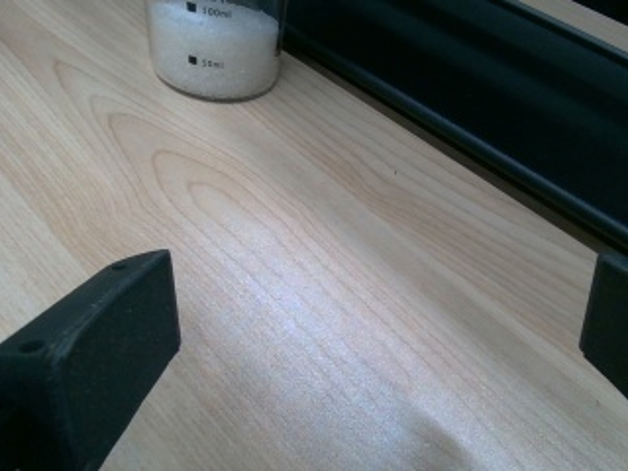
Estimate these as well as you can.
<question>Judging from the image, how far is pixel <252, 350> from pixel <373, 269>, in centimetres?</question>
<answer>7.0 cm</answer>
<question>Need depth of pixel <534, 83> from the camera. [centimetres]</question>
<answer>32.3 cm</answer>
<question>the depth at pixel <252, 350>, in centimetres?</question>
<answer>17.1 cm</answer>
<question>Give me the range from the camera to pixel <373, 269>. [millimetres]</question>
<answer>206 mm</answer>
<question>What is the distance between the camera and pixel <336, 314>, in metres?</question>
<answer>0.186 m</answer>
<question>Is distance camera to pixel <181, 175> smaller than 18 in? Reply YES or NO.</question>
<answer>YES</answer>
